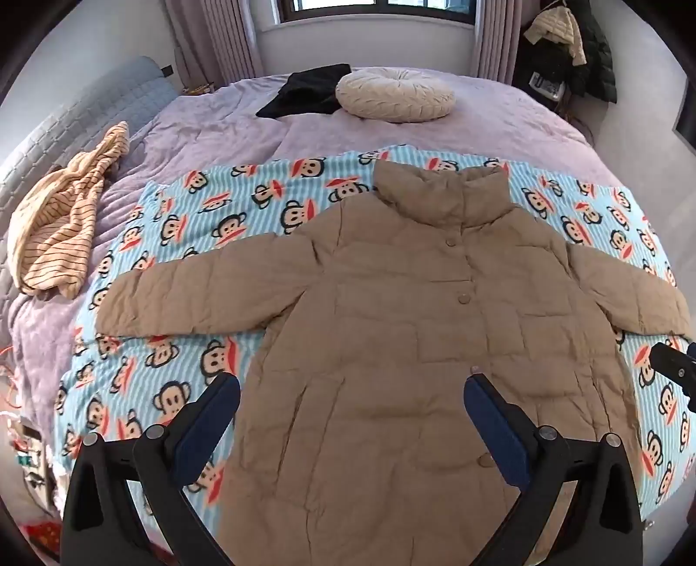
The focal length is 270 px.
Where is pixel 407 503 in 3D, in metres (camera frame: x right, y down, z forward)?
(0.056, 0.203, 0.204)

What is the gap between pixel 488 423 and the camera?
0.084 metres

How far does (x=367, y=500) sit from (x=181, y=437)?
0.743 ft

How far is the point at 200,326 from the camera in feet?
1.223

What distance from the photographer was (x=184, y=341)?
1.200 feet

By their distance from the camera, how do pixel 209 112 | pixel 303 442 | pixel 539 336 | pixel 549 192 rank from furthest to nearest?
pixel 209 112, pixel 549 192, pixel 539 336, pixel 303 442

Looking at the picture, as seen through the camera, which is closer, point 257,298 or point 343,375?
point 343,375

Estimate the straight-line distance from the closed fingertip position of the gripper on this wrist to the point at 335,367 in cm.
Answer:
17.8

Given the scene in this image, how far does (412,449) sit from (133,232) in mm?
698

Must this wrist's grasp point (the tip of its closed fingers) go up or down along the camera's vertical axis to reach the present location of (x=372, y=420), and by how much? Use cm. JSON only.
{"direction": "down", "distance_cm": 9.3}

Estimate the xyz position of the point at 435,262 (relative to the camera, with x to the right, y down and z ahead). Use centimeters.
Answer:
(11.5, -4.8, 35.0)

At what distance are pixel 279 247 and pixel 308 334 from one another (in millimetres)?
156

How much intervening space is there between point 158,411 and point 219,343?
0.491 feet

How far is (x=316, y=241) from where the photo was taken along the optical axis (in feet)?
1.270

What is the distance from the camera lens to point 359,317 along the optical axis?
0.331 m

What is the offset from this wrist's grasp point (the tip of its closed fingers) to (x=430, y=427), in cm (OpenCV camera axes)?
(8.2, 9.8, 11.4)

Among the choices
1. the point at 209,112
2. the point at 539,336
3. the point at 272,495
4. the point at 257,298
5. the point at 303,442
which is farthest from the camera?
the point at 209,112

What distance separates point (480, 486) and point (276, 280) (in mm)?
367

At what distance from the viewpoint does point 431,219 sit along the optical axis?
39.0 cm

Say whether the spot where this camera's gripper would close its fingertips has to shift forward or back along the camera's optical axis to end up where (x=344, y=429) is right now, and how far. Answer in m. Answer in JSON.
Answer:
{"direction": "forward", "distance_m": 0.128}

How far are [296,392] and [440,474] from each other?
181 mm

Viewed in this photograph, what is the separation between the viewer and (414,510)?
0.649 ft

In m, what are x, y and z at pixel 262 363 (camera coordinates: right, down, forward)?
(-0.112, 0.084, 0.325)

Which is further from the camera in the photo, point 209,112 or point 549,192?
point 209,112

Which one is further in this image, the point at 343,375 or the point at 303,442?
the point at 343,375

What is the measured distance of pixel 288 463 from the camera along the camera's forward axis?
0.785 ft

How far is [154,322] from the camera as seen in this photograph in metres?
0.381
